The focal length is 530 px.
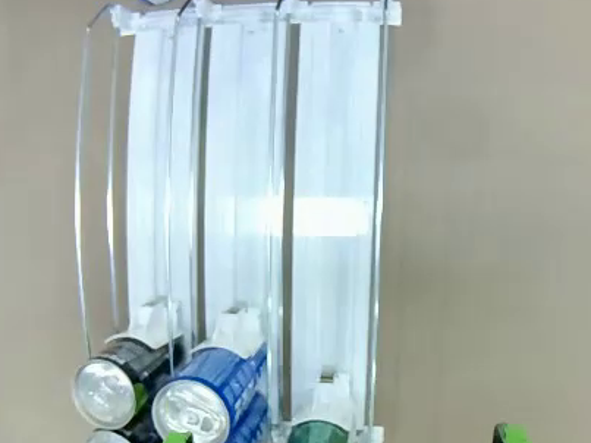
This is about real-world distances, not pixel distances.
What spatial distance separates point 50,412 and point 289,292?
11.60 inches

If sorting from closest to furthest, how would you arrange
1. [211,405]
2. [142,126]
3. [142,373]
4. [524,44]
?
[211,405] → [142,373] → [524,44] → [142,126]

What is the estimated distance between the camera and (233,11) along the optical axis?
0.428m

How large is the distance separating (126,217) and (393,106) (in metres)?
0.247

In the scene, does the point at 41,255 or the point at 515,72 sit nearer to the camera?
the point at 515,72

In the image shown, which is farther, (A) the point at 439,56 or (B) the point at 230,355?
(A) the point at 439,56

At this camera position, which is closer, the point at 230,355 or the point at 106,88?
the point at 230,355

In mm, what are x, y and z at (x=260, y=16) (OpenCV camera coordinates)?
(-32, -171, 426)

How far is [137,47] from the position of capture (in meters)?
0.447

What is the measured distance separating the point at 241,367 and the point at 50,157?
278 millimetres

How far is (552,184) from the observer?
40.8 cm

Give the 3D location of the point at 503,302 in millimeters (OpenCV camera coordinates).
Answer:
(174, 67, 420)

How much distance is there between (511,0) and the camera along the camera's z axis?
402mm

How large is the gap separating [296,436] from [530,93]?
0.328m

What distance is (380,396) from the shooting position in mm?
441

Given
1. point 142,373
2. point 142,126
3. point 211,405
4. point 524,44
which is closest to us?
point 211,405

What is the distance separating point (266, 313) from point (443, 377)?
0.162 m

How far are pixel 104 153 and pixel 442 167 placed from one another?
29.6 cm

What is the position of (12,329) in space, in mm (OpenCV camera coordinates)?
(-298, 104, 497)

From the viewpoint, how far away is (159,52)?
1.458 feet

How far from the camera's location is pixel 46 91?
472 millimetres

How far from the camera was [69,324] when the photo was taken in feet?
1.588

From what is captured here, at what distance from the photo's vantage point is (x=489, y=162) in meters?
0.415
